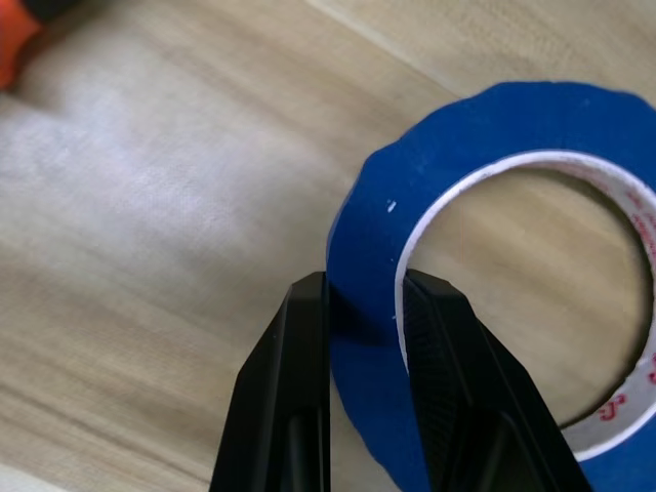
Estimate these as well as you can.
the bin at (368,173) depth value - Not in the image
the blue tape at (492,134) depth value - 10.2 cm
